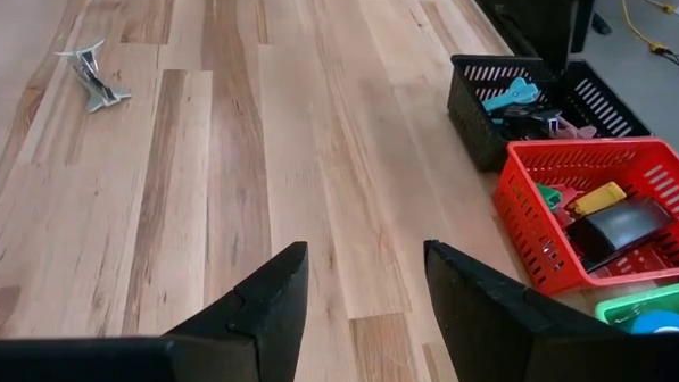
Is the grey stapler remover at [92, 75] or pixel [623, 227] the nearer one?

pixel [623, 227]

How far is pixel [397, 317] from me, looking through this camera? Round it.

9 inches

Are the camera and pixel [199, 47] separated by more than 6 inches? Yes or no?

yes

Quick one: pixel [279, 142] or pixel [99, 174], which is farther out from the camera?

pixel [279, 142]

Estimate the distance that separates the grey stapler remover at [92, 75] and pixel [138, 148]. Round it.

3 inches

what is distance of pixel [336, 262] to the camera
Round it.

10 inches

